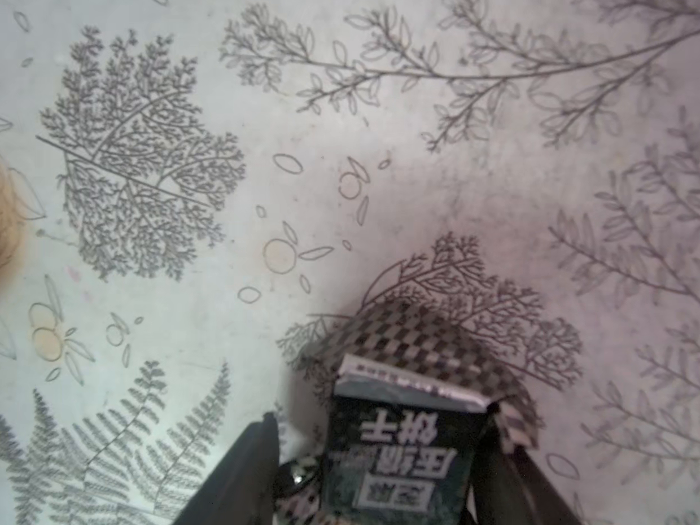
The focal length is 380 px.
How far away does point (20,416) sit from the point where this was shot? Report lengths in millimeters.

134mm.

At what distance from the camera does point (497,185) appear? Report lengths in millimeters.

Roughly 86mm from the viewpoint.

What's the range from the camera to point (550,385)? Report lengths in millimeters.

95mm or so.

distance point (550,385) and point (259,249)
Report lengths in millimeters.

Just about 80mm.

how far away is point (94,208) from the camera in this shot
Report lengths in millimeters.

111mm from the camera.

